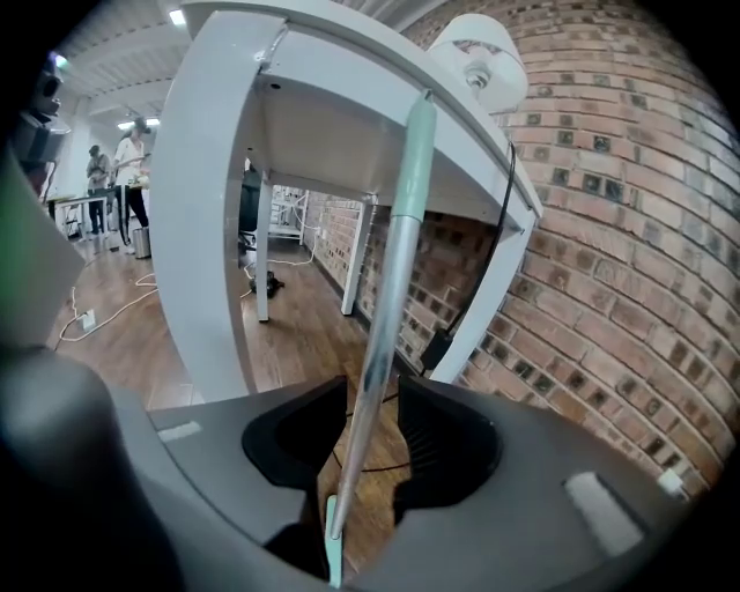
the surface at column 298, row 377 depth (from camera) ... 0.617 m.
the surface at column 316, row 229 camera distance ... 1.892 m.
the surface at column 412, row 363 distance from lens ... 0.698 m.
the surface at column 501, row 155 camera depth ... 0.147 m.
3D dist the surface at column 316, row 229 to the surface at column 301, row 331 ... 1.412 m.
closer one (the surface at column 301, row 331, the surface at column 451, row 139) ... The surface at column 451, row 139.
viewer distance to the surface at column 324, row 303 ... 1.175 m.
